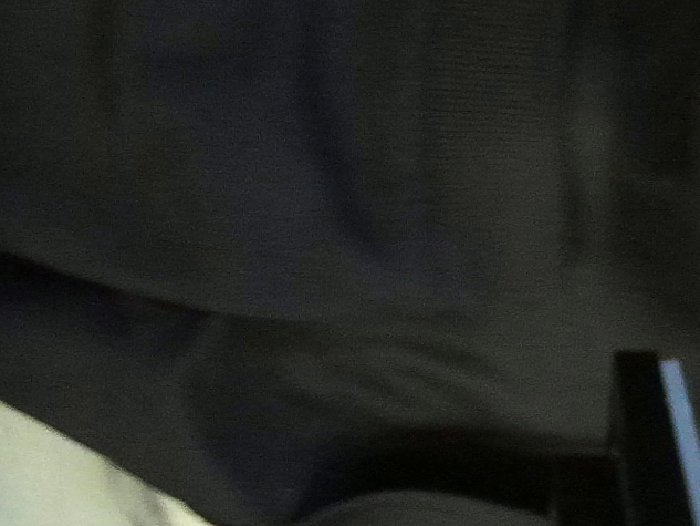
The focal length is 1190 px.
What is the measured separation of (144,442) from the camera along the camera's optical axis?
0.880 feet

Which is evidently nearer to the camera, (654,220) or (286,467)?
(654,220)

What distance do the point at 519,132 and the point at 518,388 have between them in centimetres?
5.2

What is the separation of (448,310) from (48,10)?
10.5 centimetres

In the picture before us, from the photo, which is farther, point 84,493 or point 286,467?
point 84,493

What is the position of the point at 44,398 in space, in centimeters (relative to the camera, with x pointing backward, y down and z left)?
(-27.5, 3.1, 6.7)

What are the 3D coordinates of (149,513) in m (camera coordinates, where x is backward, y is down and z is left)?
(-0.333, 0.069, 0.055)

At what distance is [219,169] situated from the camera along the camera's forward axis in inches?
10.18

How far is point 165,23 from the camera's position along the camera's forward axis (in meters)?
0.265

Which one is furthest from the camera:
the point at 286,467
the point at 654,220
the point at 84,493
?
the point at 84,493

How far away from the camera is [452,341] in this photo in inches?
9.74

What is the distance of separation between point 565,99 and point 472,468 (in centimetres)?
8.3

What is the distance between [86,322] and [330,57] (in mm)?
77

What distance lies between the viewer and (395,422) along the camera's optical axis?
25.6 cm

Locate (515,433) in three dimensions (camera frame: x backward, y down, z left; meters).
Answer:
(-0.254, 0.037, -0.036)

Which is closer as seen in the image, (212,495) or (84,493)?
(212,495)

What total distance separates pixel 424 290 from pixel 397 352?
0.60 inches

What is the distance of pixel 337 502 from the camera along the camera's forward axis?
0.261 metres

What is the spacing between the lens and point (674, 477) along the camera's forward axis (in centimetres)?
11.2

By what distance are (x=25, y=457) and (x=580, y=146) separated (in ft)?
0.602

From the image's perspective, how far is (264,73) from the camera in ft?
0.848

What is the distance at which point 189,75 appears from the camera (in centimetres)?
26.3

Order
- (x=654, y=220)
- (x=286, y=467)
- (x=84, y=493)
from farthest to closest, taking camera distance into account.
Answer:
(x=84, y=493)
(x=286, y=467)
(x=654, y=220)
